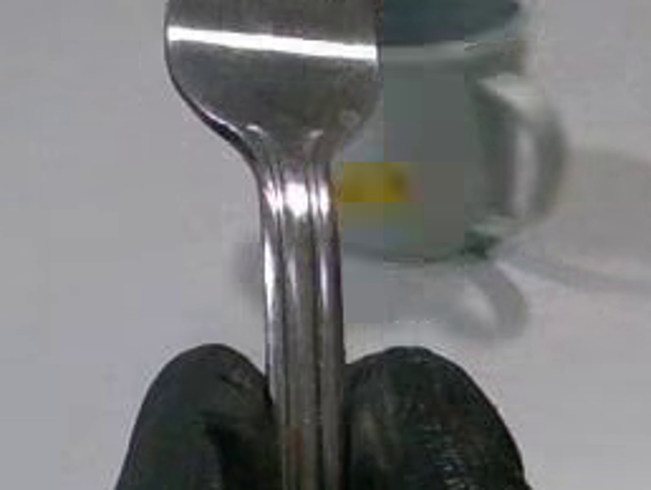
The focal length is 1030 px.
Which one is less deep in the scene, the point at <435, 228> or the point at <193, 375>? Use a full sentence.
Of the point at <193, 375> and the point at <435, 228>, the one nearer the lens is the point at <193, 375>.
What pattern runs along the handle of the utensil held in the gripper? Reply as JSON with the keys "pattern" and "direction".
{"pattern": "ridges", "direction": "lengthwise"}
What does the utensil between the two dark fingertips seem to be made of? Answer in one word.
Metal
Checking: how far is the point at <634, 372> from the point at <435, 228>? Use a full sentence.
The straight-line distance between the point at <634, 372> and the point at <435, 228> is 78 mm.
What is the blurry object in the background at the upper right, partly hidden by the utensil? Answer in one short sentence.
It is a mug.
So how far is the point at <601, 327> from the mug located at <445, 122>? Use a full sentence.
The actual distance between the point at <601, 327> and the mug located at <445, 122> is close to 75 mm.
